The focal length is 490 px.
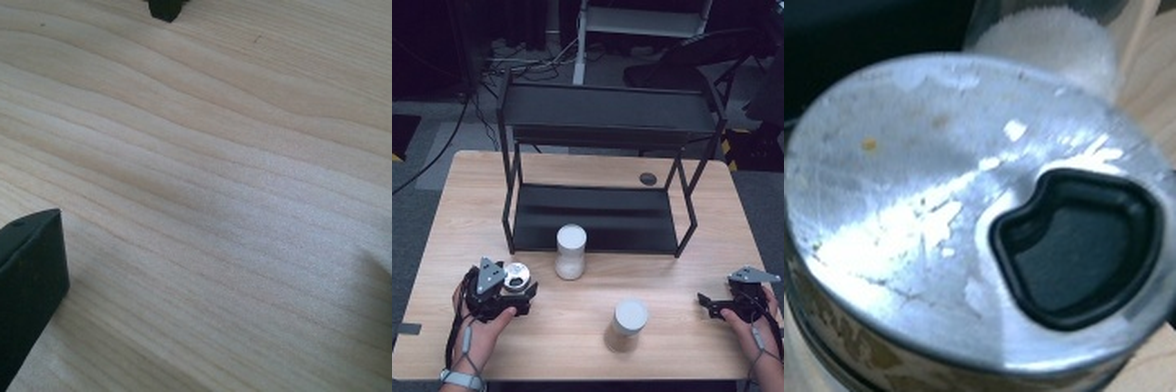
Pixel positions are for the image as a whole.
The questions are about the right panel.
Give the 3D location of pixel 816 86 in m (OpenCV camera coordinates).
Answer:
(-0.067, -0.046, 0.193)

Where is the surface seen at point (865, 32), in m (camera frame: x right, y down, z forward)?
(-0.054, -0.077, 0.223)

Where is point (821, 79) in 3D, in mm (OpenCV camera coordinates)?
(-67, -49, 196)

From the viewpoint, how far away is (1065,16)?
157mm

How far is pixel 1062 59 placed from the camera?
6.45 inches

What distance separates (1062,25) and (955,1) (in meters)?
0.118

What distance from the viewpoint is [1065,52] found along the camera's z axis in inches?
6.41

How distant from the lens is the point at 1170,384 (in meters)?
0.173

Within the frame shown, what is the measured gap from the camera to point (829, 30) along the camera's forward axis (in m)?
0.219

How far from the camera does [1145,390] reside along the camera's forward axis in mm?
169

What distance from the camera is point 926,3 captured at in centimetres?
25.1

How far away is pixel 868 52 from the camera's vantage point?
213 millimetres

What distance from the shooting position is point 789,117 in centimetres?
17.8

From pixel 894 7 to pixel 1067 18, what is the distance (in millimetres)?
117

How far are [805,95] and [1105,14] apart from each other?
0.370 feet
